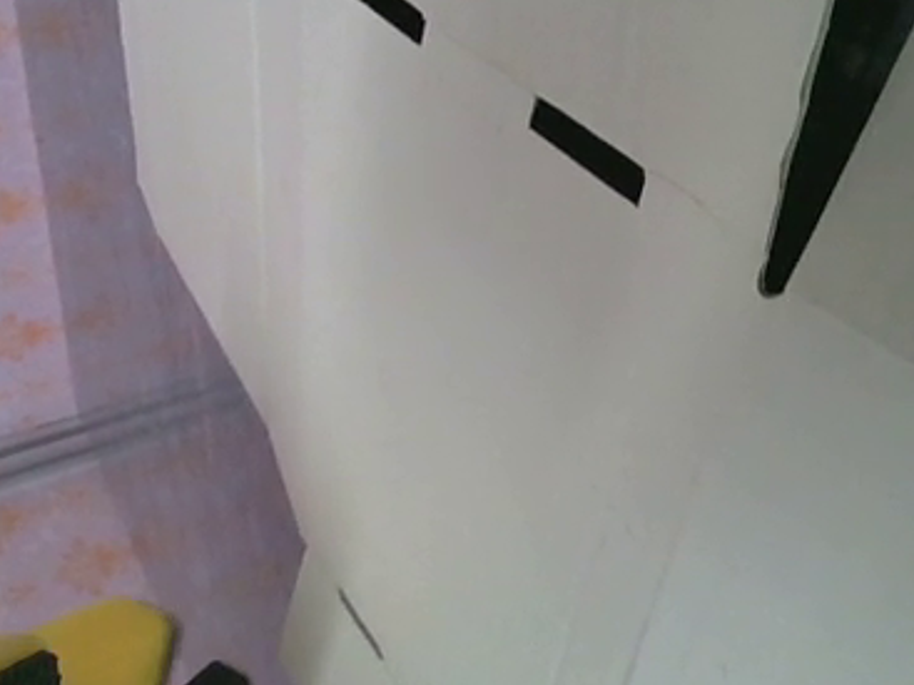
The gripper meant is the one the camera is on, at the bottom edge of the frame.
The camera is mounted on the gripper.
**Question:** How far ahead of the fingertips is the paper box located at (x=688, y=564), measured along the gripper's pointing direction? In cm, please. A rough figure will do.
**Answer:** The paper box located at (x=688, y=564) is 5 cm ahead.

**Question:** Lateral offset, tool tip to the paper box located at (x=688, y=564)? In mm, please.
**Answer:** 22 mm right or so.

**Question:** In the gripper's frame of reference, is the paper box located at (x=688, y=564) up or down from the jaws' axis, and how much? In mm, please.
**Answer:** In the gripper frame, the vertical correction needed to align with the paper box located at (x=688, y=564) is 24 mm down.

